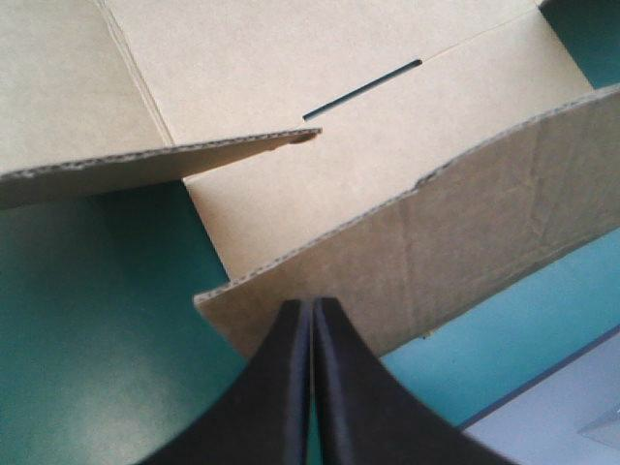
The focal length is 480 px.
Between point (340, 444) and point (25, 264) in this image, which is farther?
point (25, 264)

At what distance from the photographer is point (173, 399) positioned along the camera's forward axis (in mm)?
191

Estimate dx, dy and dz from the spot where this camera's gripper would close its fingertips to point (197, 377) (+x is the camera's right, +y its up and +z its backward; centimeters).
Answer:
(-4.5, -3.6, -7.3)

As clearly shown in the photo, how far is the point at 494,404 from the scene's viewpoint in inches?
7.31

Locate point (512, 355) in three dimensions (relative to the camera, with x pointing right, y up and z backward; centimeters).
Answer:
(8.1, -5.8, -19.0)

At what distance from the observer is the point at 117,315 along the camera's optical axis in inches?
7.84

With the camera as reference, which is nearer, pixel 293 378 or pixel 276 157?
pixel 293 378

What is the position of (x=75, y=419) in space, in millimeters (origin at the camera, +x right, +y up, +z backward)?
(-91, -83, -191)

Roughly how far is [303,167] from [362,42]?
6.6 centimetres

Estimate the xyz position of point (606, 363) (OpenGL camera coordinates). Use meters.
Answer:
(0.117, -0.060, -0.188)

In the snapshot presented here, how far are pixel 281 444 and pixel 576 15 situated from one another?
0.238m

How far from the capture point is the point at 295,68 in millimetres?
222

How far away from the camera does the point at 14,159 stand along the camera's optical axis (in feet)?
0.697

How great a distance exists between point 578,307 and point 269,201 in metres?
0.133

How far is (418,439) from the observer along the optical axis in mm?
63

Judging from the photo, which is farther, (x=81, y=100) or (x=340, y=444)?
(x=81, y=100)

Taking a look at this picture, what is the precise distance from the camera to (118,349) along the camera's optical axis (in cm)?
19.6

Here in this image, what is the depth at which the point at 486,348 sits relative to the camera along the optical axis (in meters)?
0.191

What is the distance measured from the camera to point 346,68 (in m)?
0.221

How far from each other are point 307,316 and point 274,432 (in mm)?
41

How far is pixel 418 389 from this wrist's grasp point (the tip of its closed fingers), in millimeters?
90

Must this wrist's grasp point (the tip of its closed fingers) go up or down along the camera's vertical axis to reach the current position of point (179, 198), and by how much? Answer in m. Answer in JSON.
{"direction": "up", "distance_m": 0.036}

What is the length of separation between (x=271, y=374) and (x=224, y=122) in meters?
0.154

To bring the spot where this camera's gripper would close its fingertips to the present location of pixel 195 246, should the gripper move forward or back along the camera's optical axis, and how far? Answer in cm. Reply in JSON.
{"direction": "forward", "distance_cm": 8.4}

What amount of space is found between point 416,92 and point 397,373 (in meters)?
0.122
